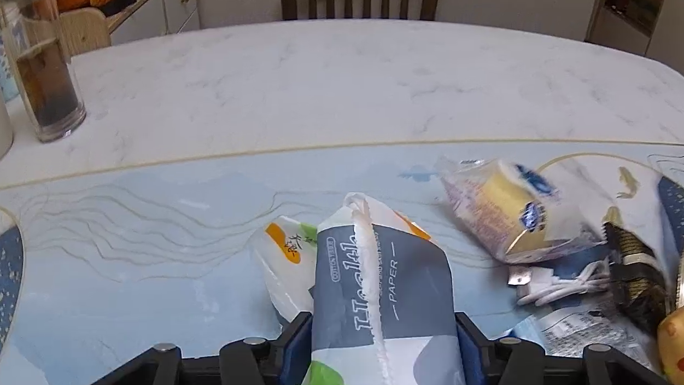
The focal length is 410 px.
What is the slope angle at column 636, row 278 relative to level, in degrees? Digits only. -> 17
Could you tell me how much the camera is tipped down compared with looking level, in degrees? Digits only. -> 42
